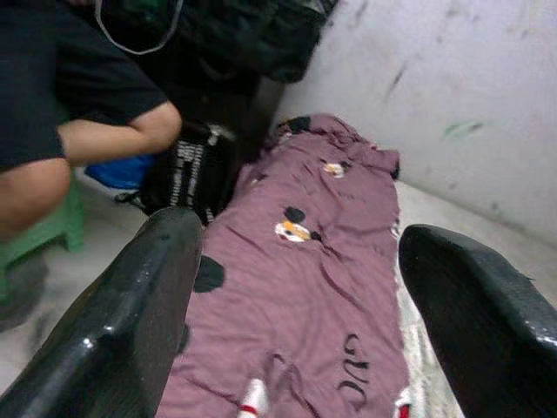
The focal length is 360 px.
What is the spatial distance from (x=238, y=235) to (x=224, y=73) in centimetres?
56.2

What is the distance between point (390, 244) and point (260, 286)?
1.419 ft

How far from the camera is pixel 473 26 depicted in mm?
1196

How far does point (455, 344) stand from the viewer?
7.4cm

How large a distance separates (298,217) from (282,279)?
0.231 meters

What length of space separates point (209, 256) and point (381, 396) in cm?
36.3

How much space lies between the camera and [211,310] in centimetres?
53.8

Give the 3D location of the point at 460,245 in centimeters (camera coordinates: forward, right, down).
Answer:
(7.7, 4.0, 0.8)

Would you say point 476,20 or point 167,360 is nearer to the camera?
point 167,360

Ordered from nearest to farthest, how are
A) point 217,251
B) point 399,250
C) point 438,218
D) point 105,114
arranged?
point 399,250
point 217,251
point 105,114
point 438,218

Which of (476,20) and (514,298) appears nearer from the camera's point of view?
(514,298)

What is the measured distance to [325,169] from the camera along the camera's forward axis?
1.151m

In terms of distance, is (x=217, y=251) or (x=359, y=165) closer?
(x=217, y=251)

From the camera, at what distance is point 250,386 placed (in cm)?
42.0

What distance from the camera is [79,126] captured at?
0.780 m

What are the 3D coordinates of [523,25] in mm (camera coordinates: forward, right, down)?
(1162, 808, -607)

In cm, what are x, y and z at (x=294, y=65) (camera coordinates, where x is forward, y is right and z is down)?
(106.1, 4.7, -43.1)

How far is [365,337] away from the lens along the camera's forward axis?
1.951ft

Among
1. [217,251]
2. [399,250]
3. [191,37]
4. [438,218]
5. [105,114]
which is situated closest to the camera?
[399,250]

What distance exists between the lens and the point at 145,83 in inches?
33.48

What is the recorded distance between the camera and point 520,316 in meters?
0.058
